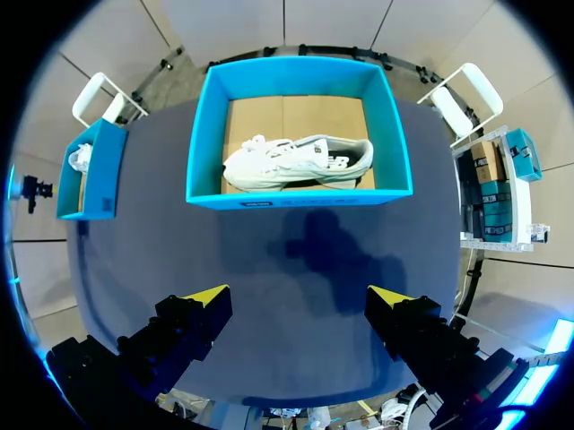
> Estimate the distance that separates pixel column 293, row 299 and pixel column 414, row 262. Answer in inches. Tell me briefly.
As the crow flies, pixel column 293, row 299 to pixel column 414, row 262 is 12.5 inches.
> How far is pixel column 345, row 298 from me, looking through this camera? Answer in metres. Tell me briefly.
Pixel column 345, row 298 sits 0.402 metres from the camera.
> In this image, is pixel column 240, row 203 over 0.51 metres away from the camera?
No.
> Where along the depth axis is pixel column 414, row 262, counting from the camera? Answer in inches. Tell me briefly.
Pixel column 414, row 262 has a depth from the camera of 16.2 inches.
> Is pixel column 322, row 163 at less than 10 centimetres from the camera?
No.
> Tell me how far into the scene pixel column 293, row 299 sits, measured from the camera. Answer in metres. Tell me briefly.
The depth of pixel column 293, row 299 is 0.398 metres.
